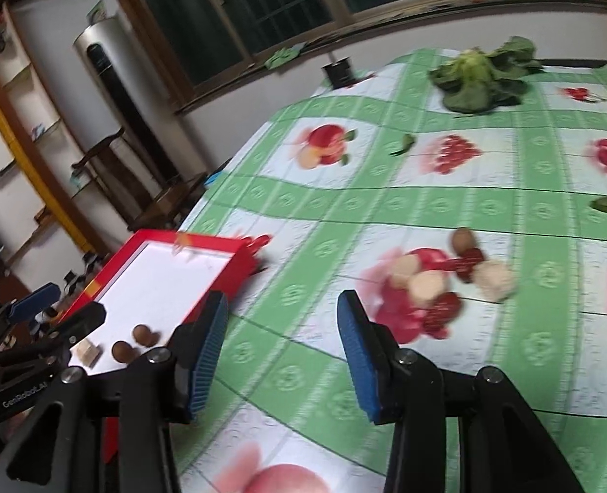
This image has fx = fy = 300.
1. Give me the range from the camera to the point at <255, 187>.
411 mm
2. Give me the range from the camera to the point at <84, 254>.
1612 mm
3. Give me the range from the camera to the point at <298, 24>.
1316 mm
